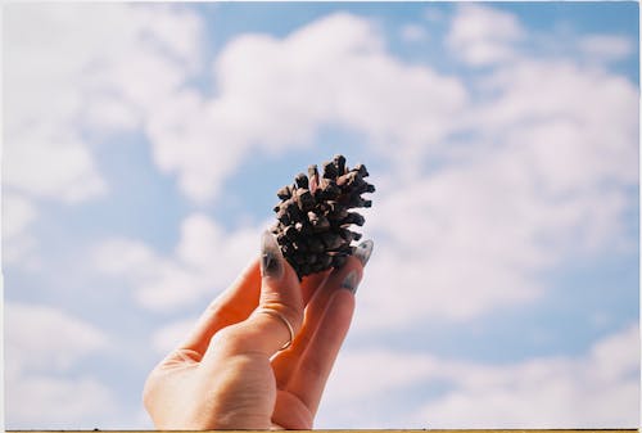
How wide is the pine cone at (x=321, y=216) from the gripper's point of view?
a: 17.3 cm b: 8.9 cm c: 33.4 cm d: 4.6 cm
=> d
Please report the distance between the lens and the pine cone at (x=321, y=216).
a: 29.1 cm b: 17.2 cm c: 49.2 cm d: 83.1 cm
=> c
